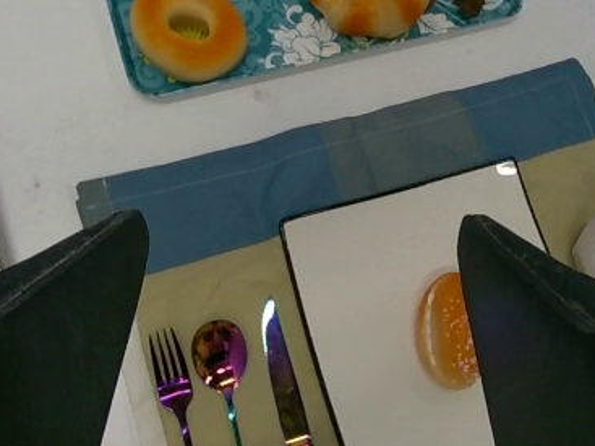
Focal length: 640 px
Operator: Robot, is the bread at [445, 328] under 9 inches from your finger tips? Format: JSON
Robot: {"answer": false}
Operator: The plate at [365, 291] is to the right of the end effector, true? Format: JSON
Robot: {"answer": true}
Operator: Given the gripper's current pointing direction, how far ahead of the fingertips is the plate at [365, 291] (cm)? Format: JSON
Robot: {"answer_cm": 14.8}
